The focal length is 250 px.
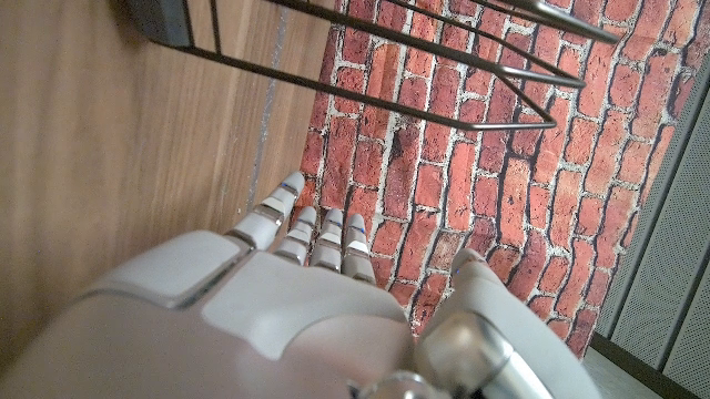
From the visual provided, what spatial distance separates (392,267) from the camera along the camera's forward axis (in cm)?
58.8

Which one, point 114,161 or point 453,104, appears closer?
point 114,161

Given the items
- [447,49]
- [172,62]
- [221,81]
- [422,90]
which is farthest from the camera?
[422,90]

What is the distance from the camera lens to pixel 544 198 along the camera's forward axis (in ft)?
1.903

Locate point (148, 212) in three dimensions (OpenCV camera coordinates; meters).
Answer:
(-0.115, 0.002, 0.135)

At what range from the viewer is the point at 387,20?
50.9 centimetres

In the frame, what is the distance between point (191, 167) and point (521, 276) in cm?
67.7

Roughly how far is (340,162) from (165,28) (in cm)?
44.0

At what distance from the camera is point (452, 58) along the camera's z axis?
9.5 cm

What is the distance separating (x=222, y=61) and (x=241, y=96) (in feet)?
0.380

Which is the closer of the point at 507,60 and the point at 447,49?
the point at 447,49

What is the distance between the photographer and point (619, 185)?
23.29 inches

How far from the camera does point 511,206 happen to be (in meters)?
0.568

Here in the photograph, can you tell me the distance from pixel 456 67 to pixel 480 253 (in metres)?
0.388

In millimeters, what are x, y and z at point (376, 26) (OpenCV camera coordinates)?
(6, -62, 91)

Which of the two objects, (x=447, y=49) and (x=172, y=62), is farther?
(x=172, y=62)

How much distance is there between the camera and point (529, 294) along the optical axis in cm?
60.4

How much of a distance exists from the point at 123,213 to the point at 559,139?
0.746m

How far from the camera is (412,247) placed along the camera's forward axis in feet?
1.852

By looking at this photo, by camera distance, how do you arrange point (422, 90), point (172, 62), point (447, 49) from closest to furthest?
point (447, 49)
point (172, 62)
point (422, 90)

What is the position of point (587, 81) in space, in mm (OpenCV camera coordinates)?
(515, -265, 561)

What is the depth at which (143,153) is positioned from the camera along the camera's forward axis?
12.3 cm

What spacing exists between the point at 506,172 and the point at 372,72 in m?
0.364
